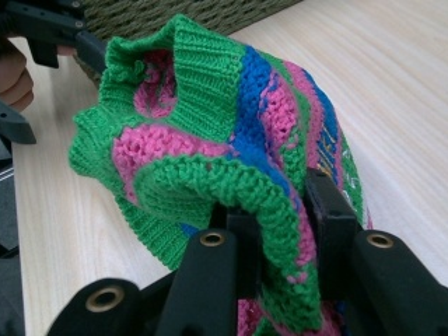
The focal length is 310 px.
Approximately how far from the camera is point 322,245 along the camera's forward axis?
0.073m

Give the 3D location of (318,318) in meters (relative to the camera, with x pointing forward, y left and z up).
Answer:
(0.075, -0.024, -0.038)

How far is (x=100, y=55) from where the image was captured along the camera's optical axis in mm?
229

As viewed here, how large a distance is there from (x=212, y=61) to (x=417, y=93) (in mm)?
242

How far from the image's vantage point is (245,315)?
0.296ft

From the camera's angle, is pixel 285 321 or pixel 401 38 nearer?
pixel 285 321

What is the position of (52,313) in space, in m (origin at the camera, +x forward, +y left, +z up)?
(0.227, 0.122, -0.104)

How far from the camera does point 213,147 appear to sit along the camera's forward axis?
3.08 inches

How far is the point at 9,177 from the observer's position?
4.210ft

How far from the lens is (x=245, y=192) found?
72 millimetres

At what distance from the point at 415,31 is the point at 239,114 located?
0.302 meters

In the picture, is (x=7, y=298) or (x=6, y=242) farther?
(x=6, y=242)

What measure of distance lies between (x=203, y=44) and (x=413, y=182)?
0.197 meters

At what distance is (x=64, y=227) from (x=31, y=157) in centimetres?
10.3

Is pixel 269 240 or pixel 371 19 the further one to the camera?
pixel 371 19

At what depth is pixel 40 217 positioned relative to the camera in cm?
27.6

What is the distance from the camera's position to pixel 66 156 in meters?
0.311
